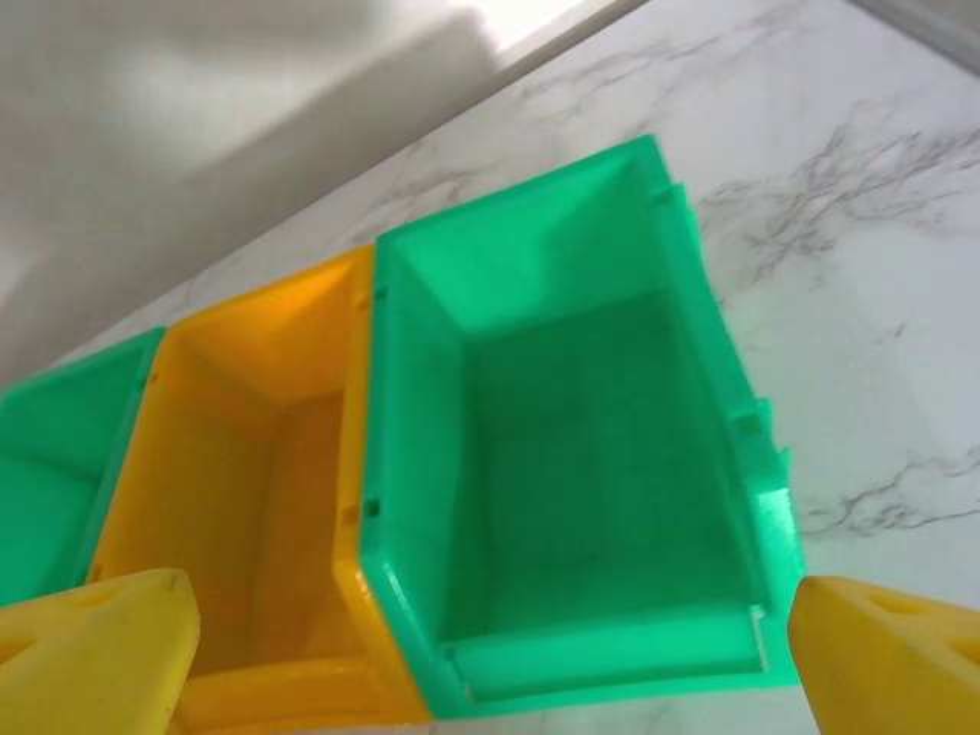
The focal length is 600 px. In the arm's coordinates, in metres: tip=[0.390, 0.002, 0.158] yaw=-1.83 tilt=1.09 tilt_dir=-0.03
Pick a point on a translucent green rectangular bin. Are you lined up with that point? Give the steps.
Translucent green rectangular bin: pixel (579, 539)
Spot straight below the gripper: (649, 692)
Offset right in the picture ≈ -0.025 m
Offset up in the picture ≈ 0.059 m
Picture right, in the arm's axes = (cos(yaw), sin(yaw)) = (cos(-1.83), sin(-1.83)) = (-0.256, -0.967)
Picture up, in the arm's axes = (-sin(yaw), cos(yaw)) = (0.967, -0.256)
Move = offset right · picture right + offset up · picture up = -0.025 · (-0.256, -0.967) + 0.059 · (0.967, -0.256) = (0.063, 0.009) m
Goal = tip + move = (0.390, 0.002) + (0.063, 0.009) = (0.453, 0.011) m
Distance to move = √(0.063² + 0.009²) = 0.064 m
Lined up (within 0.02 m)? 0.064 ≥ 0.02, so no
